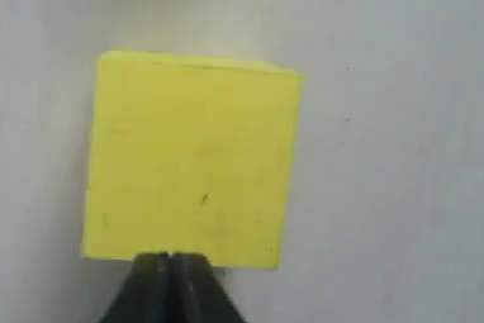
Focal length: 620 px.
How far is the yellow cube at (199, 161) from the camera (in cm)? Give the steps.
Physical span ≈ 5.8 cm
Endpoints: (90, 152), (289, 169)
Apparent span = sqrt((289 - 90)^2 + (169 - 152)^2) = 200 px
Depth = focal length * physical span / apparent span = 620 * 5.8 / 200 = 18.0 cm
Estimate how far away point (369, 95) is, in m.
0.240
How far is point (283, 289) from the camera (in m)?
0.251
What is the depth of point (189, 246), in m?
0.182
